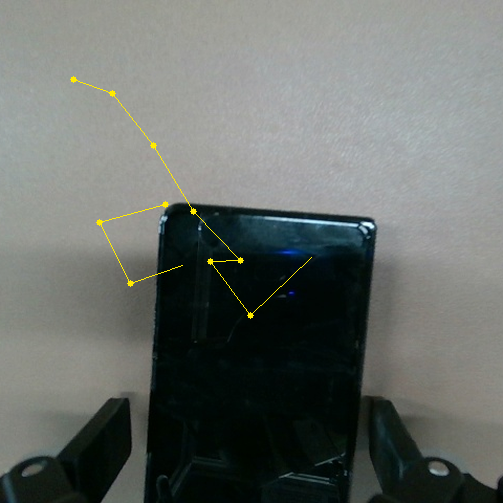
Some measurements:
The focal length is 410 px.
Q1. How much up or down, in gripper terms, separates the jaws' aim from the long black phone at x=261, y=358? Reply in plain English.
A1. A correction of 3.2 centimetres up.

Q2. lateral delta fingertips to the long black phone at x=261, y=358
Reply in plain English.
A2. That's 0.5 centimetres to the right.

